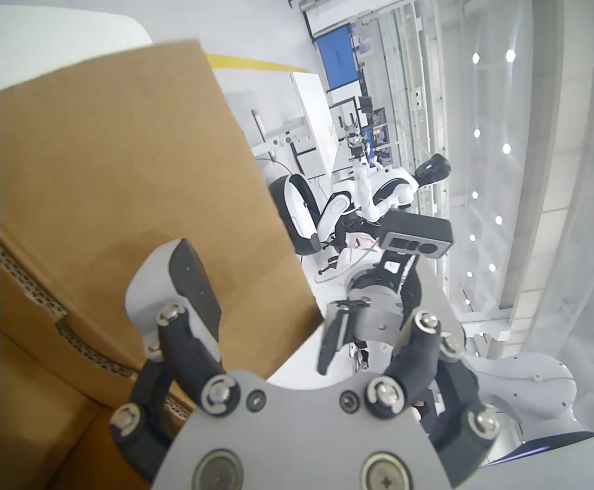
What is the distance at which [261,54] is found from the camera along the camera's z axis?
2434 mm

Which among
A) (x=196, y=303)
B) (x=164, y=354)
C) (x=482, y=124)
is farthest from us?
(x=482, y=124)

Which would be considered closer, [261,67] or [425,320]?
[425,320]

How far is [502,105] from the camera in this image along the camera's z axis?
4459mm

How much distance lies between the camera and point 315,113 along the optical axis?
139.3 centimetres

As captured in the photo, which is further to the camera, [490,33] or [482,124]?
[482,124]

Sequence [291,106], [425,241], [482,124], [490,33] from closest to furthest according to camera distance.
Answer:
[425,241] < [291,106] < [490,33] < [482,124]

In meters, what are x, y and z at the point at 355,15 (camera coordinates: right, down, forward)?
(1.071, -4.755, 4.250)

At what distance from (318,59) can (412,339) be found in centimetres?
640.1

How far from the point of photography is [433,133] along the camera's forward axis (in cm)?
573.5

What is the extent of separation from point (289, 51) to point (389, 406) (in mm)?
4417

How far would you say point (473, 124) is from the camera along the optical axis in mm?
5394

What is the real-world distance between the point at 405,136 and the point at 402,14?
9.023 feet

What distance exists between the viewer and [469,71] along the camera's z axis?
191.25 inches

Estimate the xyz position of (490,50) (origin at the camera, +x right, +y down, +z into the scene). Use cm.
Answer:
(407.3, -422.9, 425.4)

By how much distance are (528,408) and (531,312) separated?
6.783 m

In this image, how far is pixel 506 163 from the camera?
4.782 meters

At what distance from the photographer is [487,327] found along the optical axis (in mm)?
5476

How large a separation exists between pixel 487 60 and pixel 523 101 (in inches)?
55.62

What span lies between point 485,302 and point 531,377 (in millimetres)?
7520

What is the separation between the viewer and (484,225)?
19.109 feet

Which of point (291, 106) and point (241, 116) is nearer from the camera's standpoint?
point (241, 116)

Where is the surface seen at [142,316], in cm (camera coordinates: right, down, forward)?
(-6.0, 2.7, 8.0)
